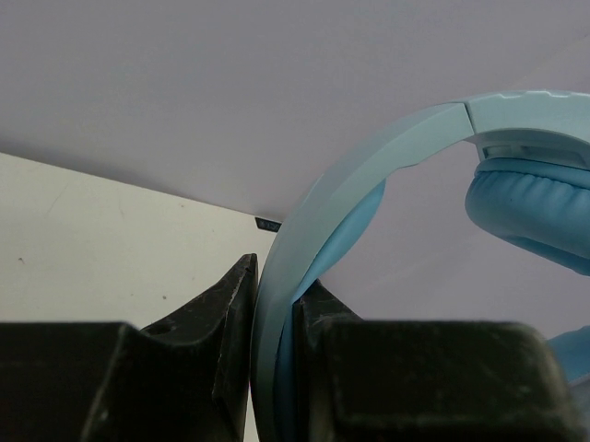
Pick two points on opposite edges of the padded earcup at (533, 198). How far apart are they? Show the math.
Actual span: about 3.2 cm
Endpoints: (525, 249), (540, 162)
Span in the image = sqrt((540 - 525)^2 + (249 - 162)^2) = 88 px
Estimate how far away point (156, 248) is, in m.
0.630
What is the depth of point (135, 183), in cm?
67.3
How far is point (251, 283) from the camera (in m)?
0.114
